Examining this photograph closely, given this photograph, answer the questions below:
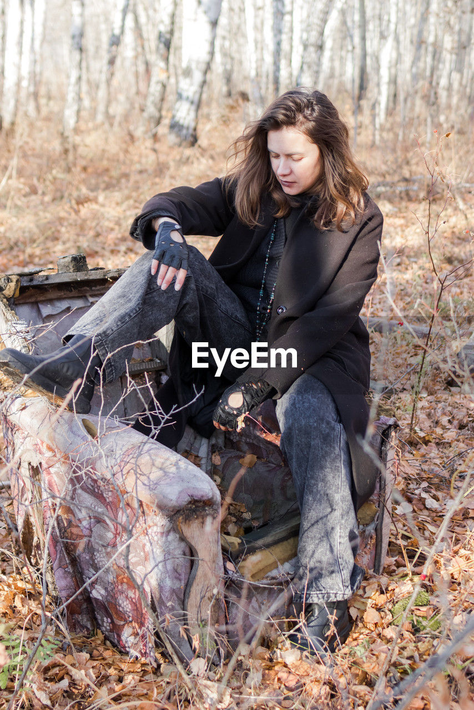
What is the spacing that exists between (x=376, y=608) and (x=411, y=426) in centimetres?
145

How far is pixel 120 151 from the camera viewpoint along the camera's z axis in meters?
11.0

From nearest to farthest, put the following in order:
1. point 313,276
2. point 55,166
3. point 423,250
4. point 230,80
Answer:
point 313,276 < point 423,250 < point 55,166 < point 230,80

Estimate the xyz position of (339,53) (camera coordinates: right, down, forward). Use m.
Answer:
(5.01, -14.75, 26.55)

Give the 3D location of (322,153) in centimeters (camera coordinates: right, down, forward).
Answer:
(41, -96, 259)

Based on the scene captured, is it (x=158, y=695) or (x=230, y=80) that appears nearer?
(x=158, y=695)

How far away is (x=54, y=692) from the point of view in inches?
78.4

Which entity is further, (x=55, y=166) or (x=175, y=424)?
(x=55, y=166)

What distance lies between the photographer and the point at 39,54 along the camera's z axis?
19.0 m

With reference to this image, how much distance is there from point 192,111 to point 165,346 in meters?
9.35

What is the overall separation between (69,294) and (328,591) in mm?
2241

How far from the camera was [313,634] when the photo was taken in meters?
2.09

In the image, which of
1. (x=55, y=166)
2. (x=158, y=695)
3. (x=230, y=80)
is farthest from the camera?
(x=230, y=80)

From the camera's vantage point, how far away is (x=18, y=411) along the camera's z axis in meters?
2.32

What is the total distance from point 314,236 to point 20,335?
4.81ft

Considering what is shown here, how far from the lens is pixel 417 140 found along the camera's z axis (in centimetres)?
331

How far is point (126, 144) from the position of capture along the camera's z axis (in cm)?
1145

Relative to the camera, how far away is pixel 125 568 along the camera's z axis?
1.89 m

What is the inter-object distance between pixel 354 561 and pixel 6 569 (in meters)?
1.70

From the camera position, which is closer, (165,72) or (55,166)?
(55,166)

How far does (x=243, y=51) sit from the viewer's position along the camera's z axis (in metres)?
22.0

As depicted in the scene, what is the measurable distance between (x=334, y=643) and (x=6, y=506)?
1.99 metres

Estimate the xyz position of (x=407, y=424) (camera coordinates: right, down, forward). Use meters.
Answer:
(1.15, 0.47, 3.68)
